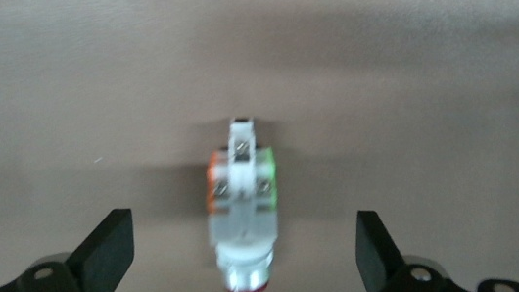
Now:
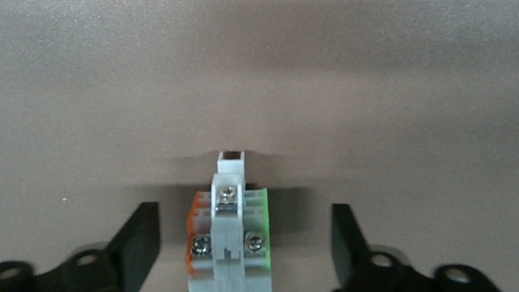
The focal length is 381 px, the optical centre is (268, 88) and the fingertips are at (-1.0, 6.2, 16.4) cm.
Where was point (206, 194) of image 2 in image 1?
[220, 153]
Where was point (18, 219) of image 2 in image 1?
[58, 177]
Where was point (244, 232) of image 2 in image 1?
[255, 178]
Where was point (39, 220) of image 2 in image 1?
[76, 178]
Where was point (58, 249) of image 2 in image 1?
[94, 202]
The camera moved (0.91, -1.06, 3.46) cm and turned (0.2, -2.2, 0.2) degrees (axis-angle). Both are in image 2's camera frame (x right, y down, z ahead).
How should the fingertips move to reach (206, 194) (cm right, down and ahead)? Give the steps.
Same point in image 1: (220, 153)
Lens distortion: small
Corrected for the turn = (220, 153) rotated by (-0.2, 2.2, -0.2) degrees = (235, 154)
Shift in y = 154 - 194 = -40 px
Pixels from centre = 154 - 88 = 66 px
Depth = (focal length × move down - pixels from centre × move ahead) / shift = (381 × (-1.06) - 66 × 3.46) / (-40) = (-403.86 - 228.36) / (-40) = -632.22 / (-40) = 15.8 cm
Right of the camera = (x - centre x) × depth / focal length = (206 - 268) × 15.8 / 381 = -2.6 cm
Down from the camera = (y - centre y) × depth / focal length = (194 - 88) × 15.8 / 381 = 4.4 cm
From the fingertips = (right, down, depth) - fingertips = (-2.6, 4.4, 15.8) - (-1.0, 6.2, 16.4) = (-1.6, -1.8, -0.6) cm
Is that point where the fingertips would close? no
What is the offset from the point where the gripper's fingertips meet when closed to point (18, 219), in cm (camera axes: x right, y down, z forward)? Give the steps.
Same point in image 1: (58, 177)
Lens distortion: small
Corrected for the turn = (58, 177) rotated by (-0.2, 2.2, -0.2) degrees = (77, 177)
Shift in x = 77 - 18 = 59 px
Pixels from centre = 77 - 268 = -191 px
Depth = (focal length × move right - pixels from centre × move ahead) / shift = (381 × 0.91 - (-191) × 3.46) / 59 = (346.71 - (-660.86)) / 59 = 1007.57 / 59 = 17.1 cm
Right of the camera ≈ -11.4 cm
Down from the camera ≈ 6.0 cm
From the fingertips = (right, down, depth) - fingertips = (-11.4, 6.0, 17.1) - (-1.0, 6.2, 16.4) = (-10.4, -0.2, 0.7) cm
Is that point where the fingertips would close? no
